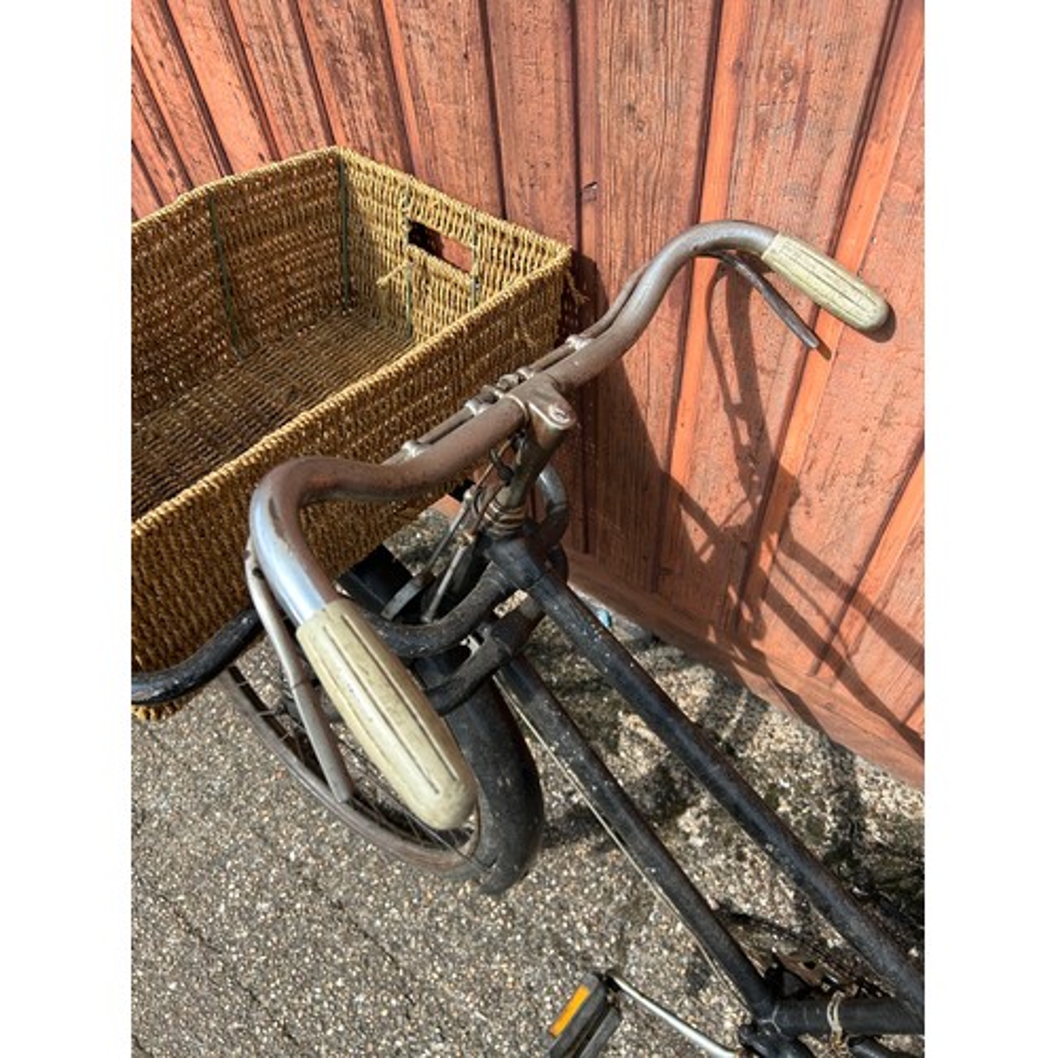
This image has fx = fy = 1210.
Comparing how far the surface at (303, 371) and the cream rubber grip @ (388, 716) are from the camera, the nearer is the cream rubber grip @ (388, 716).
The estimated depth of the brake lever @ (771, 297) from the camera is 84.7 cm.
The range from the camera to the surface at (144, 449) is 117.1 cm.
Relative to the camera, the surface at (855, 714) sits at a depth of 122.9 cm.
